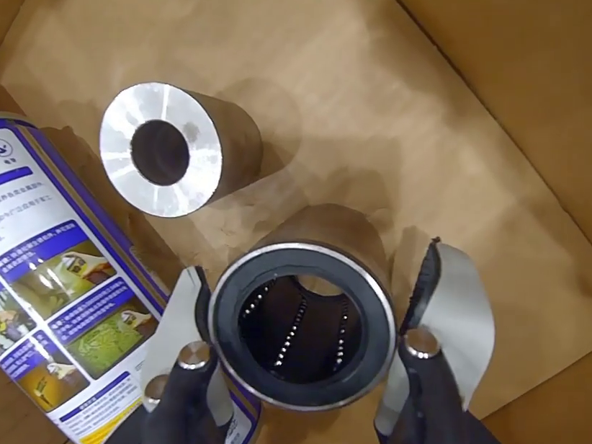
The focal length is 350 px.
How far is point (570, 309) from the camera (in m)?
0.151
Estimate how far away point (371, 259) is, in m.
0.103
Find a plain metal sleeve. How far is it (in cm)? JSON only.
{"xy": [172, 148], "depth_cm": 10.8}
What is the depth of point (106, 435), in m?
0.118
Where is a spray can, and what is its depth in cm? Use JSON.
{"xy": [1, 248], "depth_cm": 10.5}
